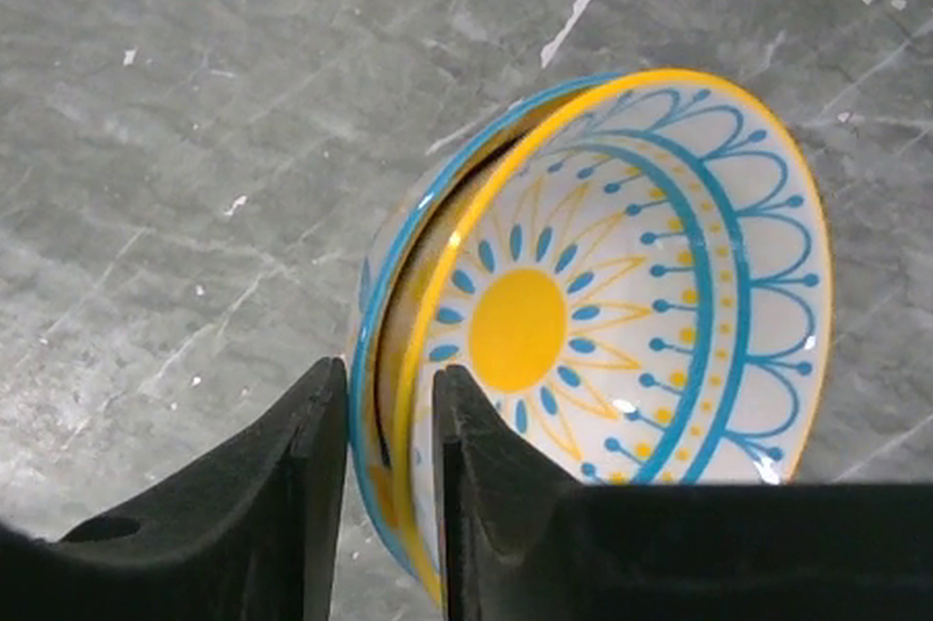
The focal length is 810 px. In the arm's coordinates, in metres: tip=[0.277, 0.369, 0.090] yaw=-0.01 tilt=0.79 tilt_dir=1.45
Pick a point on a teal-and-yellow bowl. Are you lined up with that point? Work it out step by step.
Teal-and-yellow bowl: pixel (614, 287)
Where the gripper would land if lowered vertically: (405, 372)
Gap right in the picture ~ 0.055 m
Gap up in the picture ~ 0.010 m
Picture right, in the arm's axes = (cos(yaw), sin(yaw)) = (cos(-0.01), sin(-0.01)) = (1.000, -0.010)
Picture up, in the arm's axes = (-sin(yaw), cos(yaw)) = (0.010, 1.000)
Move = gap right * picture right + gap up * picture up = 0.055 * (1.000, -0.010) + 0.010 * (0.010, 1.000) = (0.055, 0.009) m
Target = tip + move = (0.277, 0.369) + (0.055, 0.009) = (0.332, 0.378) m
Length of the move = sqrt(0.055**2 + 0.009**2) = 0.056 m
Lined up (within 0.02 m)? 0.056 >= 0.02, so no
